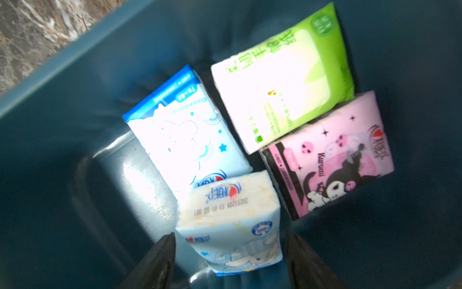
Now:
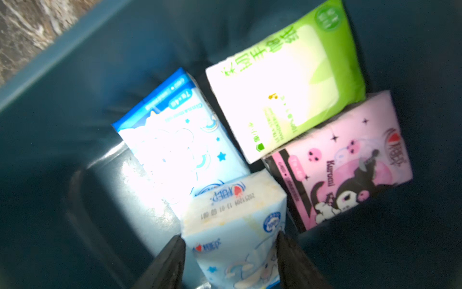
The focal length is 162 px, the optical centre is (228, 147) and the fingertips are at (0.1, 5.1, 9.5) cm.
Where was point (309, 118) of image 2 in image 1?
[303, 113]
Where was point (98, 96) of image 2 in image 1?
[109, 88]
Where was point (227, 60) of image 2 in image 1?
[231, 58]
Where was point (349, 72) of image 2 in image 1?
[340, 73]
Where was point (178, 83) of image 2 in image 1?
[184, 78]
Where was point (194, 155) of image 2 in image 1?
[197, 146]
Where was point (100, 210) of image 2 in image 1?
[104, 197]
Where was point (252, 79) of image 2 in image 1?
[253, 76]
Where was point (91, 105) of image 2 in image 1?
[102, 96]
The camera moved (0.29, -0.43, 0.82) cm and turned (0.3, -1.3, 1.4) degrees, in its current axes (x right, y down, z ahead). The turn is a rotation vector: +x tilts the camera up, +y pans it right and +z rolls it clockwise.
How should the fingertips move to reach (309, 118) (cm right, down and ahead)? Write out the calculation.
In image 1: (303, 113)
Lens distortion: small
With the camera's turn undone = (303, 113) rotated by (-0.3, 1.3, -1.4) degrees = (307, 112)
Shift in y = 112 - 118 = -6 px, too small to triangulate
Estimated depth ≈ 8.3 cm
Right of the camera = (x - centre x) · depth / focal length = (309 - 228) · 8.3 / 162 = 4.2 cm
Down from the camera = (y - centre y) · depth / focal length = (118 - 147) · 8.3 / 162 = -1.5 cm
Offset = (right, down, depth) - fingertips = (4.2, -1.5, 8.3) - (0.1, 5.1, 9.5) = (4.1, -6.6, -1.2) cm
Between the fingers? no
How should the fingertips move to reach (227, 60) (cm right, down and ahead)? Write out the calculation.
In image 1: (231, 58)
Lens distortion: small
With the camera's turn undone = (231, 58) rotated by (-0.3, 1.3, -1.4) degrees = (233, 59)
Shift in x = 233 - 227 = 6 px, too small to triangulate
Estimated depth ≈ 8.2 cm
Right of the camera ≈ 0.0 cm
Down from the camera ≈ -4.1 cm
Offset = (right, down, depth) - fingertips = (0.0, -4.1, 8.2) - (0.1, 5.1, 9.5) = (-0.1, -9.2, -1.3) cm
Between the fingers? no
